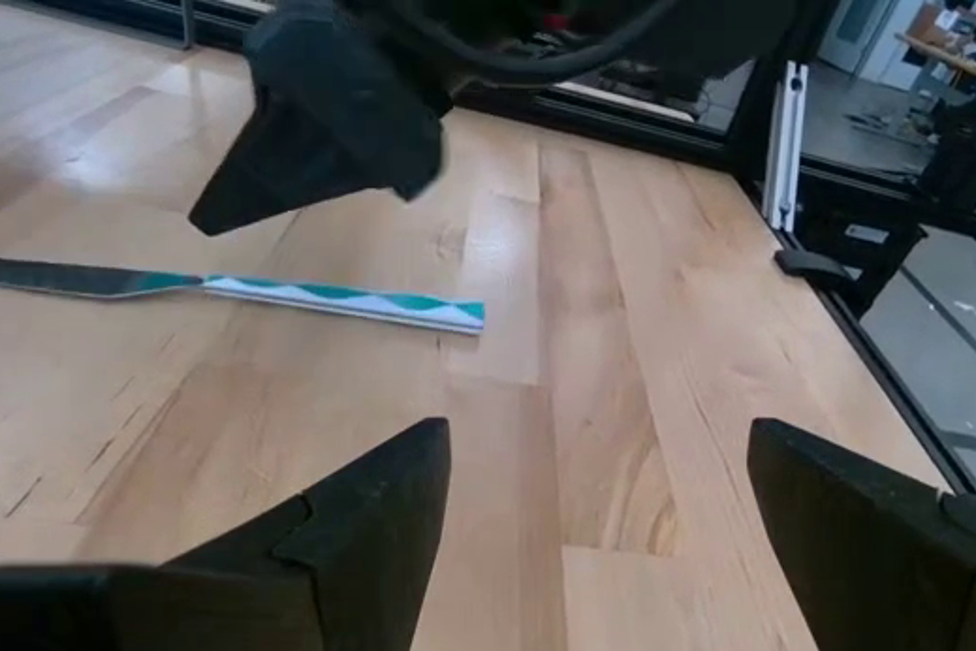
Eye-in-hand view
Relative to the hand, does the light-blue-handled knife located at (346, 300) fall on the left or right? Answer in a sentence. Compared with the jaws, the light-blue-handled knife located at (346, 300) is off to the left.
